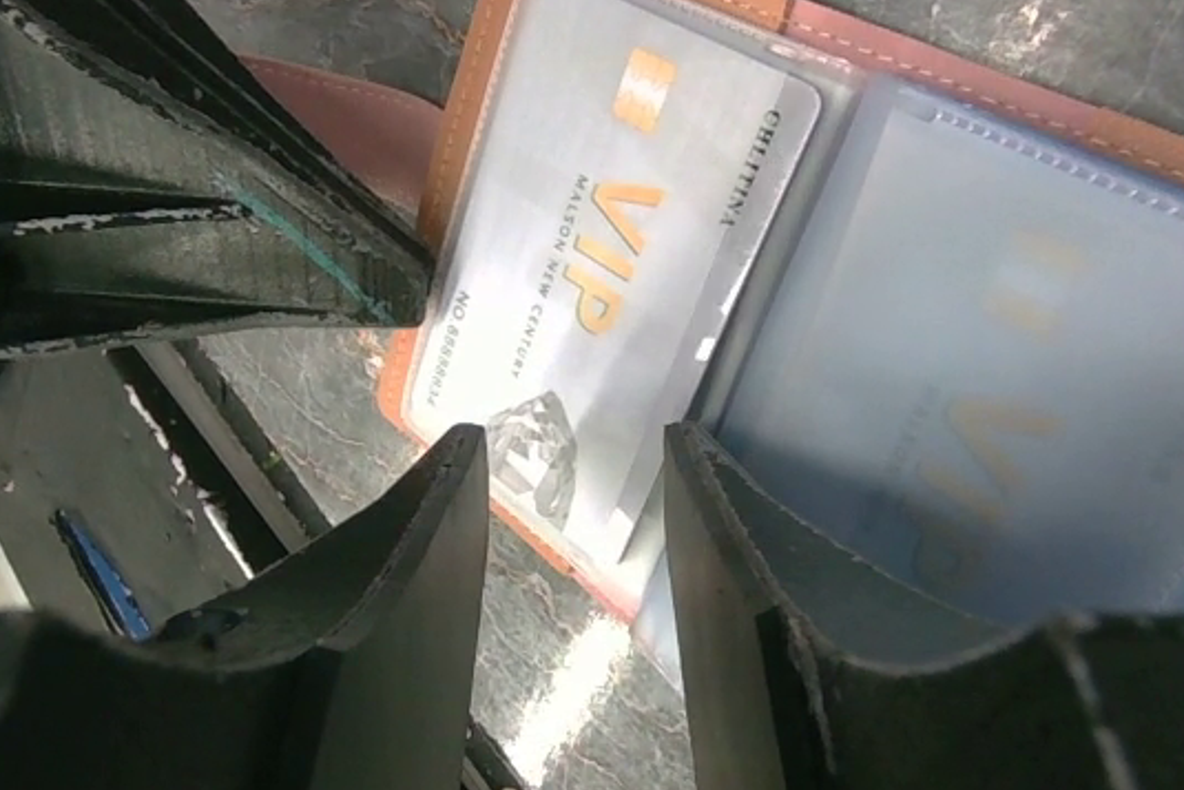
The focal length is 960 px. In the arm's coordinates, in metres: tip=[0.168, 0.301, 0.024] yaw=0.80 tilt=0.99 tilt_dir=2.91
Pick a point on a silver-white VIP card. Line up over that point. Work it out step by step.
Silver-white VIP card: at (645, 131)
Where the gripper would land: (608, 435)
Error right in the picture ≈ 0.009 m
Error up in the picture ≈ 0.048 m
Picture right, in the arm's axes = (cos(yaw), sin(yaw)) = (cos(0.80), sin(0.80)) = (0.697, 0.717)
Picture up, in the arm's axes = (-sin(yaw), cos(yaw)) = (-0.717, 0.697)
Move = error right × picture right + error up × picture up = 0.009 × (0.697, 0.717) + 0.048 × (-0.717, 0.697) = (-0.028, 0.040) m
Target = tip + move = (0.168, 0.301) + (-0.028, 0.040) = (0.140, 0.341) m
Length of the move = √((-0.028)² + 0.040²) = 0.049 m
Lined up before the move (within 0.02 m)? 0.049 ≥ 0.02, so no
